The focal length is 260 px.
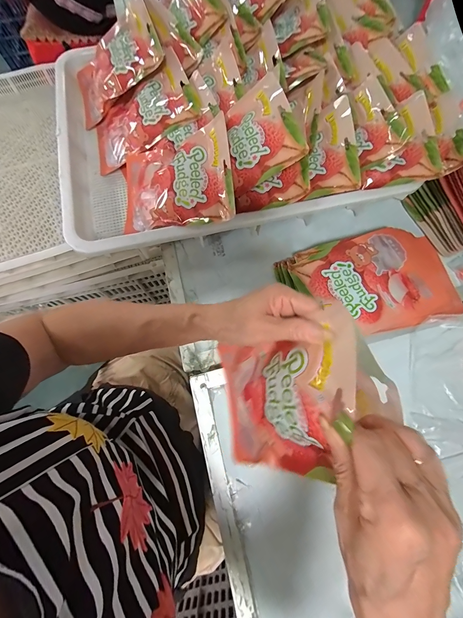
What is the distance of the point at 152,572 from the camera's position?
0.231m

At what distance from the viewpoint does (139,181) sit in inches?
18.16

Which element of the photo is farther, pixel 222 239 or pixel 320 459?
pixel 222 239

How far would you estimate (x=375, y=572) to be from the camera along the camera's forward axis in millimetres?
138

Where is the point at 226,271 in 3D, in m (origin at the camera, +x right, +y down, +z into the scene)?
(-0.010, -0.070, 0.482)

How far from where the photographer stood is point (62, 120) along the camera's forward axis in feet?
1.598

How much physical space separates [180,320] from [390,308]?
0.343 metres

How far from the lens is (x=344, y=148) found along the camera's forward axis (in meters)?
0.404

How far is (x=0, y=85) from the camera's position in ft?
2.157

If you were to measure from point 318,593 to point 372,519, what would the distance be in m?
0.336

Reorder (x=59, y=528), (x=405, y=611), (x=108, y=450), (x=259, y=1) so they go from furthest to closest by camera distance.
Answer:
(x=259, y=1) → (x=108, y=450) → (x=59, y=528) → (x=405, y=611)

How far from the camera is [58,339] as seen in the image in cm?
29.2

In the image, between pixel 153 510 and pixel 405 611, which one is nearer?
pixel 405 611

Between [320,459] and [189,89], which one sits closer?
[320,459]

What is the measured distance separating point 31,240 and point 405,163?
753mm

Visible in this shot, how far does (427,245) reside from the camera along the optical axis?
49.8cm

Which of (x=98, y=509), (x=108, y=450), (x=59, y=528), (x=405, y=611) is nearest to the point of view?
(x=405, y=611)

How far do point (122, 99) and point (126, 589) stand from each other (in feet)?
2.317

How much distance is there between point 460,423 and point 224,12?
2.569 feet

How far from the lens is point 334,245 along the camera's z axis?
454 mm

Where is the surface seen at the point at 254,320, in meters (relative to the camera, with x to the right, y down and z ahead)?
(0.021, 0.010, 0.241)

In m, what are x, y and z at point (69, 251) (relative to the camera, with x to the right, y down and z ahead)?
(-0.352, -0.125, 0.560)

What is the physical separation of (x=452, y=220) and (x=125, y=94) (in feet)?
2.119
